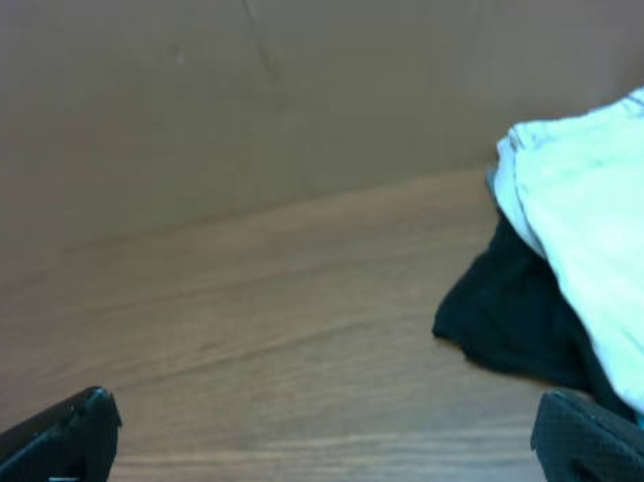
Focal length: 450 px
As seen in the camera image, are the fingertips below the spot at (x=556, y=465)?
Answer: no
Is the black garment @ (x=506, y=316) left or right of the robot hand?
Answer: right
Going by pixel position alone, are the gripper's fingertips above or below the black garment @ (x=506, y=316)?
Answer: below
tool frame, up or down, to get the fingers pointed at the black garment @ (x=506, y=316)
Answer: down
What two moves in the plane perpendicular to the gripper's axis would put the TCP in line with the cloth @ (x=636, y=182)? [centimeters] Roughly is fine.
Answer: 27cm right, 4cm down
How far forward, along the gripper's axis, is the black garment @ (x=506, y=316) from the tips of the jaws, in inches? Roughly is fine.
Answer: 10in
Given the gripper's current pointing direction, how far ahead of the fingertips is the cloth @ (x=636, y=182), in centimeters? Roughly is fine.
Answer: 31cm
